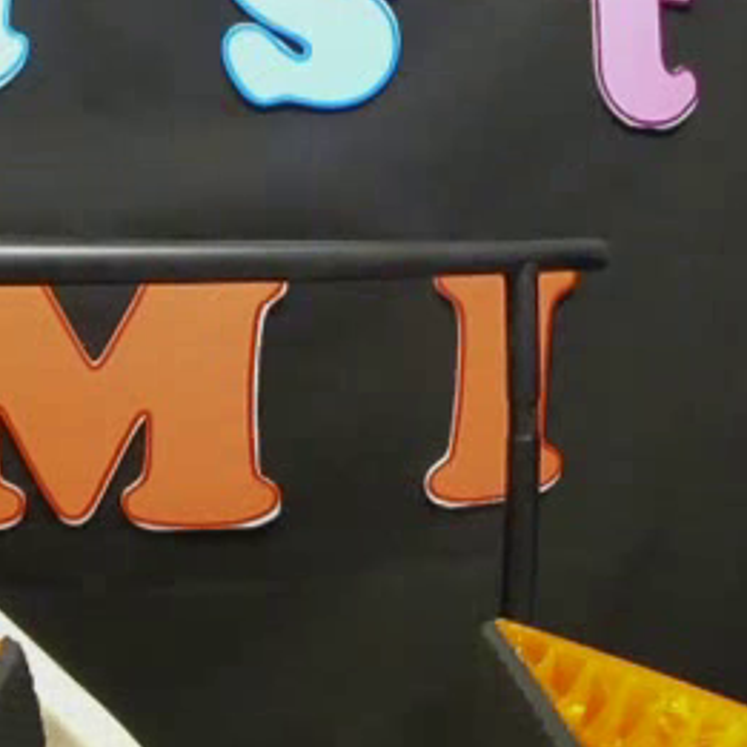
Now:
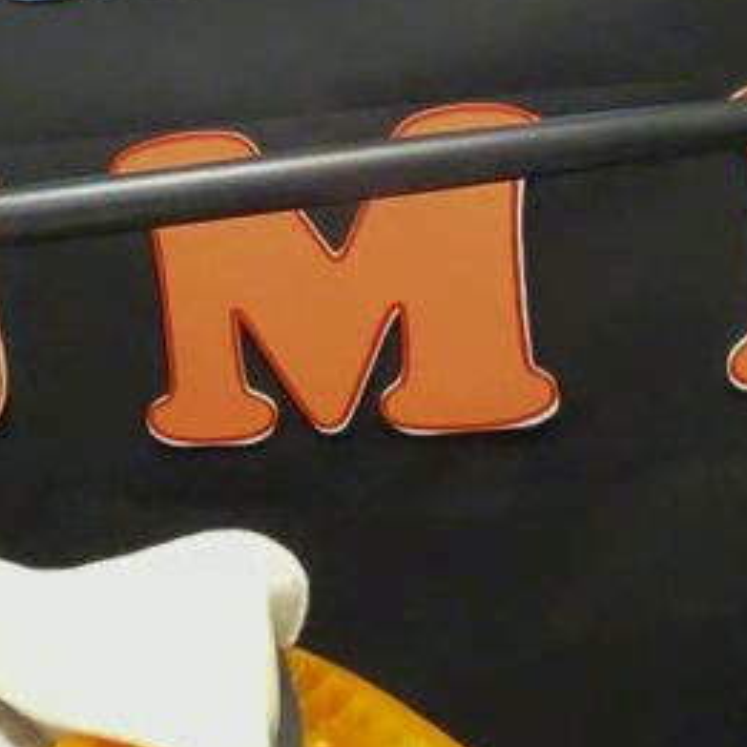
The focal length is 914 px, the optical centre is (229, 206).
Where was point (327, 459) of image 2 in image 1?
[68, 548]
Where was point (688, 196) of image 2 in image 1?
[402, 330]
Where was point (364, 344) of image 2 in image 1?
[111, 447]
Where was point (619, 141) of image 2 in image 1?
[432, 276]
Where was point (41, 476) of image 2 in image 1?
out of view
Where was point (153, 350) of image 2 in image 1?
out of view
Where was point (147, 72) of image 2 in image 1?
out of view
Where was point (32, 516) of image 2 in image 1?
out of view
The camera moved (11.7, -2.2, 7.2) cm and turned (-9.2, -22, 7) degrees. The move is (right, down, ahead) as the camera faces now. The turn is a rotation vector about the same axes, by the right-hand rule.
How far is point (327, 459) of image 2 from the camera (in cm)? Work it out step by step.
Match in image 1: (68, 548)
Lens distortion: too large to triangulate
Depth by eye ~ 79.7 cm
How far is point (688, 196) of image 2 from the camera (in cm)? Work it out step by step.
Match in image 1: (402, 330)
Lens distortion: too large to triangulate
Depth by eye ~ 71.8 cm
